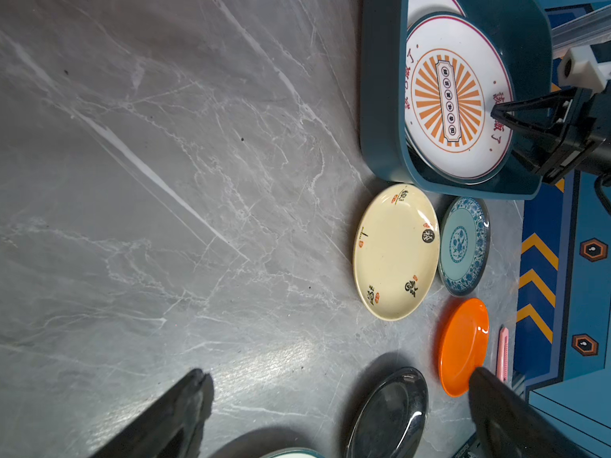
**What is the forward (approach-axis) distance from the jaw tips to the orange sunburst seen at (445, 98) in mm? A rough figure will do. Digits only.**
292

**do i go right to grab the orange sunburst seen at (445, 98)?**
yes

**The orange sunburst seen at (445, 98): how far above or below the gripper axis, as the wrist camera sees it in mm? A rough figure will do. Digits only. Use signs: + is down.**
-80

